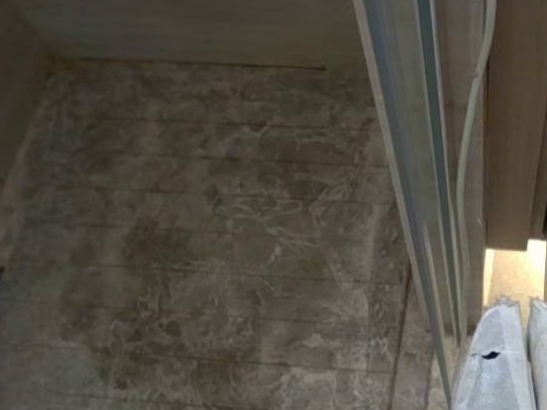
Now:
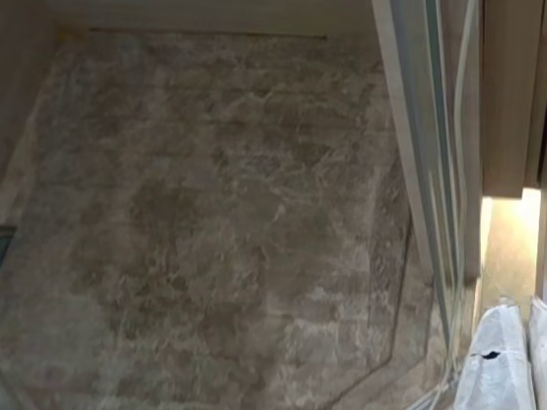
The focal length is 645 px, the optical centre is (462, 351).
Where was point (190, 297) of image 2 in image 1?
[183, 343]
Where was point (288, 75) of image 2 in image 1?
[285, 108]
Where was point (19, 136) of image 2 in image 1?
[8, 172]
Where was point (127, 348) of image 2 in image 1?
[118, 397]
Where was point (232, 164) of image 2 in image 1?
[227, 202]
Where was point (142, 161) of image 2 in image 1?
[134, 198]
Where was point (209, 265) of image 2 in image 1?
[203, 309]
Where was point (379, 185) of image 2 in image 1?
[379, 225]
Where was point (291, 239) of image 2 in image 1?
[287, 281]
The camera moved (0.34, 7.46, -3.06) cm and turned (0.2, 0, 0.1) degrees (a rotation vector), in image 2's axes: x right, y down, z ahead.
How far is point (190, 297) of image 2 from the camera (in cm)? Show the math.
In image 1: (183, 343)
Lens distortion: small
Corrected for the turn = (183, 343) rotated by (-0.2, 0, -0.1) degrees = (183, 346)
Disparity in y = 346 - 297 = 49 px
Pixels from centre = 346 - 351 = -5 px
Depth = (focal length · move down - pixels from centre · move ahead) / disparity = (645 · 7.46 - (-5) · (-3.06)) / 49 = (4811.7 - 15.3) / 49 = 4796.4 / 49 = 97.9 cm
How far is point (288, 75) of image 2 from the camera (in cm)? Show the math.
In image 1: (285, 108)
Lens distortion: small
Corrected for the turn = (285, 108) rotated by (-0.2, 0, -0.1) degrees = (285, 111)
Disparity in y = 111 - 75 = 36 px
Pixels from centre = 111 - 351 = -240 px
Depth = (focal length · move down - pixels from centre · move ahead) / disparity = (645 · 7.46 - (-240) · (-3.06)) / 36 = (4811.7 - 734.4) / 36 = 4077.3 / 36 = 113.3 cm
